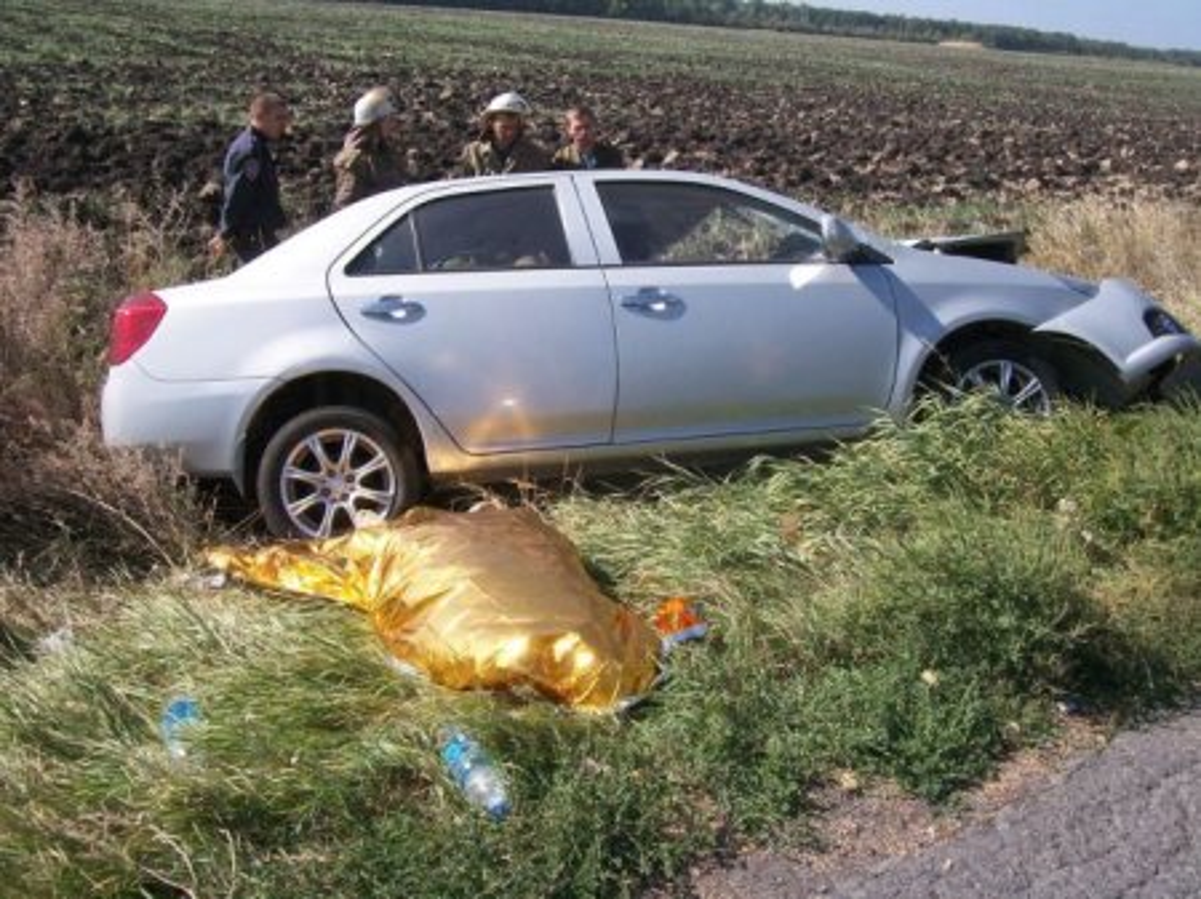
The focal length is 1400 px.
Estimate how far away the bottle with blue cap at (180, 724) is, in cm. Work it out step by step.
Edges: (194, 699), (170, 754)
Physical size ~ 16.6 cm
Size in pixels = sqrt((194 - 170)**2 + (754 - 699)**2) = 60 px
Distance from the camera = focal length * physical size / size in pixels = 1400 * 16.6 / 60 = 387.3 cm
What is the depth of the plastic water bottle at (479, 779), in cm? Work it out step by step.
Edges: (444, 737), (508, 813)
Physical size ~ 25.6 cm
Size in pixels = sqrt((508 - 444)**2 + (813 - 737)**2) = 99 px
Distance from the camera = focal length * physical size / size in pixels = 1400 * 25.6 / 99 = 362.0 cm
